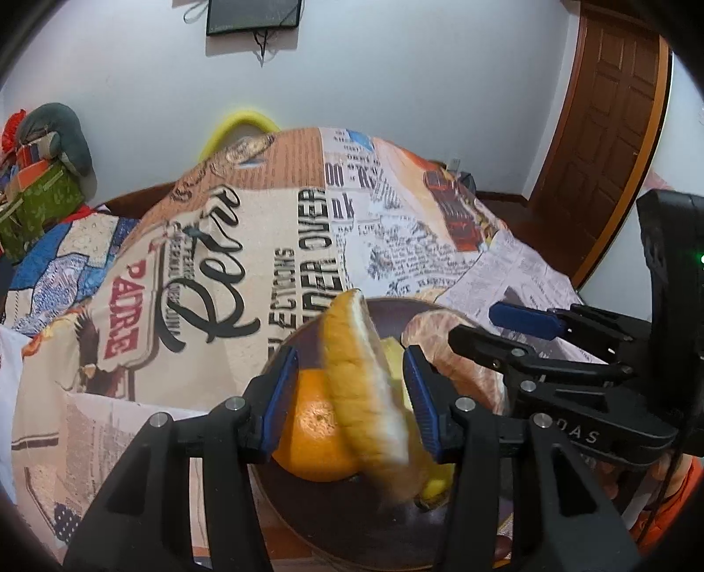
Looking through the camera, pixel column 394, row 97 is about 114.5cm away.
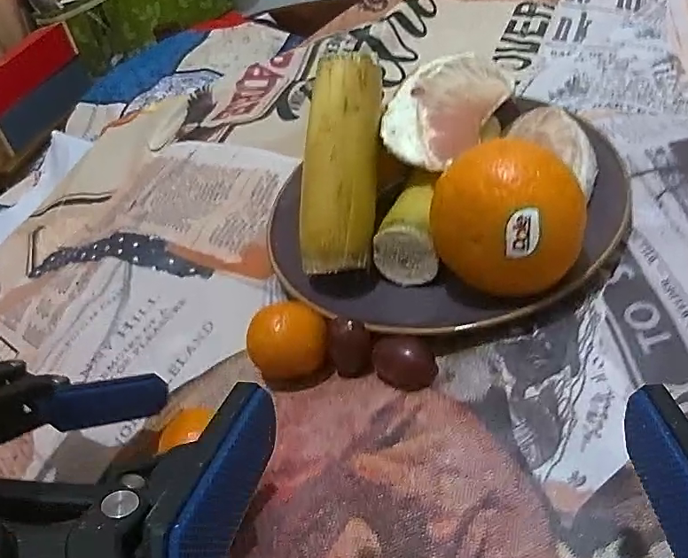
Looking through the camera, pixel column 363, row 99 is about 24.8cm away.
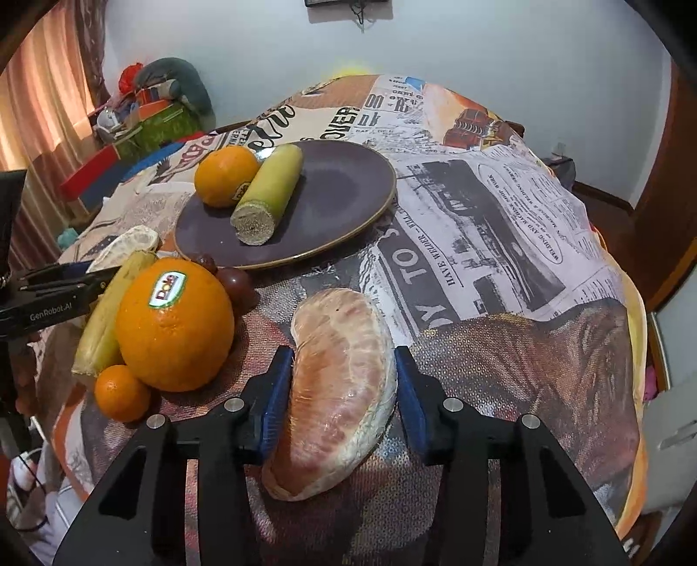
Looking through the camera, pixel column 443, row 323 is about 13.3cm away.
